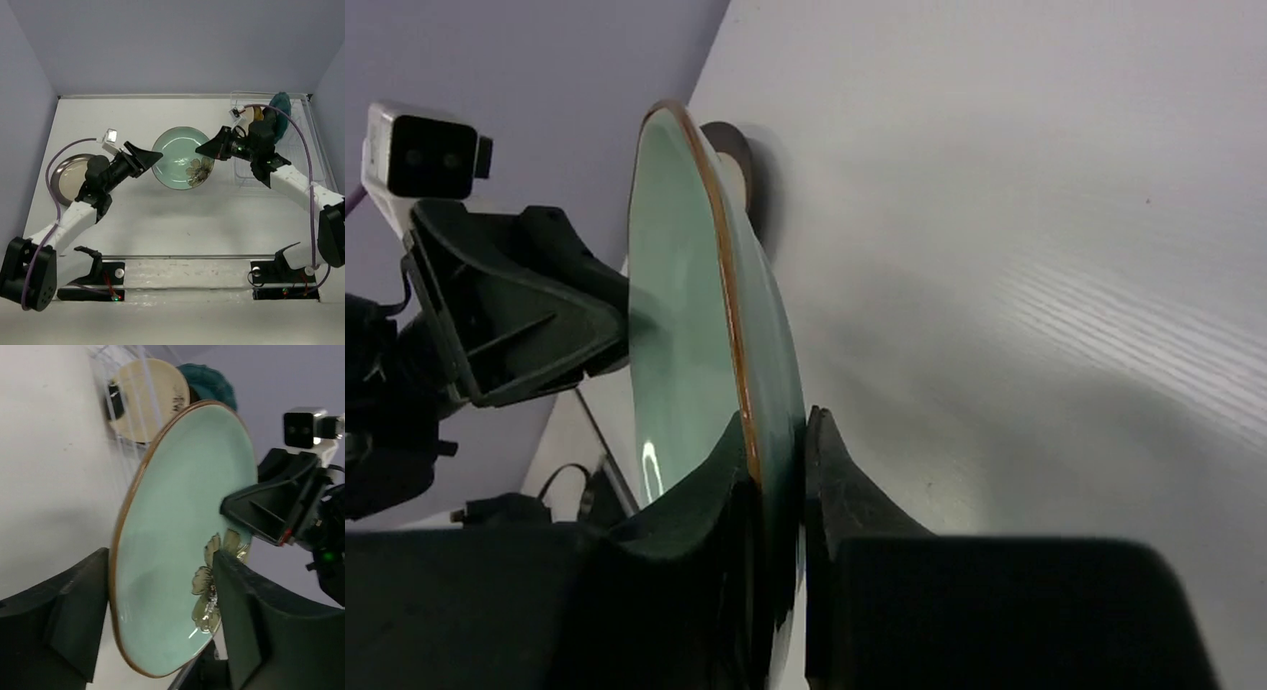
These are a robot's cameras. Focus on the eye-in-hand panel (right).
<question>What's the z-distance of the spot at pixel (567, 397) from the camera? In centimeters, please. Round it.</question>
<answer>77 centimeters.</answer>
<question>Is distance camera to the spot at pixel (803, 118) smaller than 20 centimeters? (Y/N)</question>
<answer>N.</answer>
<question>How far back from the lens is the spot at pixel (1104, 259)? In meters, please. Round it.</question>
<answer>0.28 meters.</answer>
